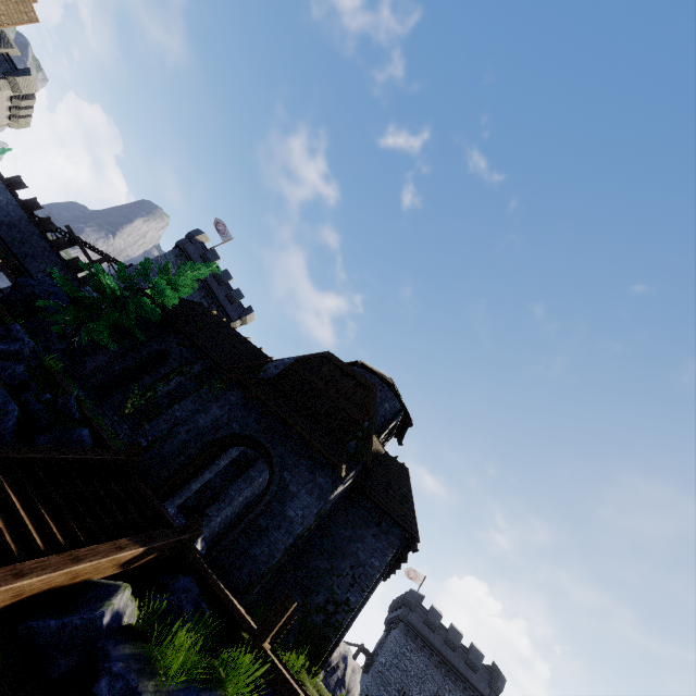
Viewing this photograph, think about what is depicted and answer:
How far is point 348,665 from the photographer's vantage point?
1795 cm

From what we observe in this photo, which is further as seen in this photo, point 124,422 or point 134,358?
point 134,358

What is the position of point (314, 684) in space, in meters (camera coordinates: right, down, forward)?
(-1.04, 10.59, 10.95)

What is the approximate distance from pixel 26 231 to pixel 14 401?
34.0m

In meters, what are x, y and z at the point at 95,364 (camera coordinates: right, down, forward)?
(-13.41, 0.89, 18.45)

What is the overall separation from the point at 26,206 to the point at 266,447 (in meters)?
37.6

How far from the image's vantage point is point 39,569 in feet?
18.4

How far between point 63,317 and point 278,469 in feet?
40.5

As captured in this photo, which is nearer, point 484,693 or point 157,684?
point 157,684

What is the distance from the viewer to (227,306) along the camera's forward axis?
40.5 m

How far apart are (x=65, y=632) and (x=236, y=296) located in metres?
37.7

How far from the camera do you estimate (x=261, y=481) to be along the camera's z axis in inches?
838

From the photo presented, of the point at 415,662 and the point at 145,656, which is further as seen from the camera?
the point at 415,662

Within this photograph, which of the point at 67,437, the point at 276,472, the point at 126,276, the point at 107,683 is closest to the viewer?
the point at 107,683

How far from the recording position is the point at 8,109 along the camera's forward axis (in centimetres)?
3403

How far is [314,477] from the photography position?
1273 centimetres

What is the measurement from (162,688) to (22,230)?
40883 mm

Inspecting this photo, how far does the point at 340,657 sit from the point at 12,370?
19729mm

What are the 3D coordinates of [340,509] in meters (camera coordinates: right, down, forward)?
(-0.30, 6.96, 14.99)

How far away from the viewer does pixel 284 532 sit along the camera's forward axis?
451 inches

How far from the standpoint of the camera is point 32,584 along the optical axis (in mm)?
5430

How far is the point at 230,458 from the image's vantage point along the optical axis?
1656 centimetres

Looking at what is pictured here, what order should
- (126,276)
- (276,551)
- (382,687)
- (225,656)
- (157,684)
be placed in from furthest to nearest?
(382,687) → (126,276) → (276,551) → (225,656) → (157,684)
